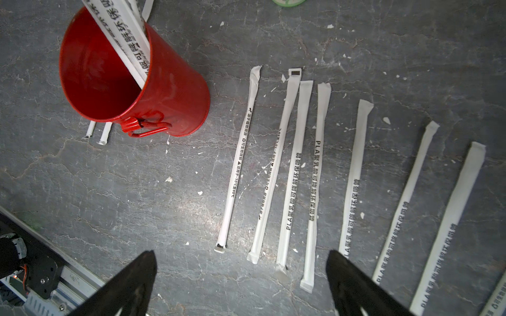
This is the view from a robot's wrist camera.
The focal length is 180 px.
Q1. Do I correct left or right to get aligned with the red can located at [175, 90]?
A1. I'd say left.

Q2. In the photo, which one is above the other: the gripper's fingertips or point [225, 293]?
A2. In the photo, the gripper's fingertips are above point [225, 293].

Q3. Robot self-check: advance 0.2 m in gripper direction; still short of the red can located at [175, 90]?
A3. No

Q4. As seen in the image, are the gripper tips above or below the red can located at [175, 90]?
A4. In the image, the gripper tips are below the red can located at [175, 90].

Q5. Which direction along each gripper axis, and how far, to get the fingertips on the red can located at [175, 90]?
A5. It's 0.066 m left, 0.066 m up and 0.115 m forward in the gripper's frame.

